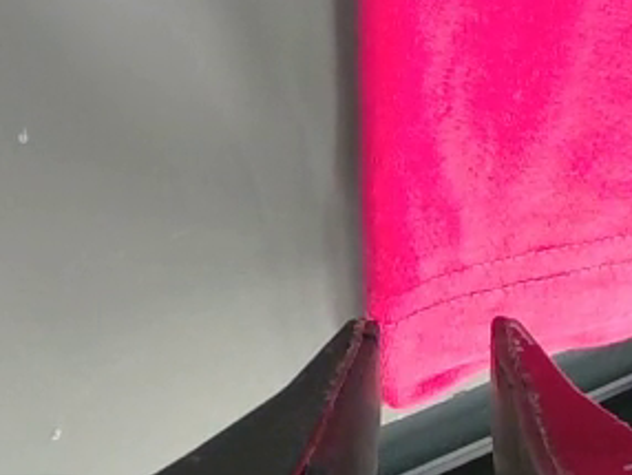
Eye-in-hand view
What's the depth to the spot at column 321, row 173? 15.5 cm
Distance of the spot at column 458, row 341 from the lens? 17.2 cm
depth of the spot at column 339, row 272 16.8 cm
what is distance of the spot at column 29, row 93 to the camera 13.5 cm
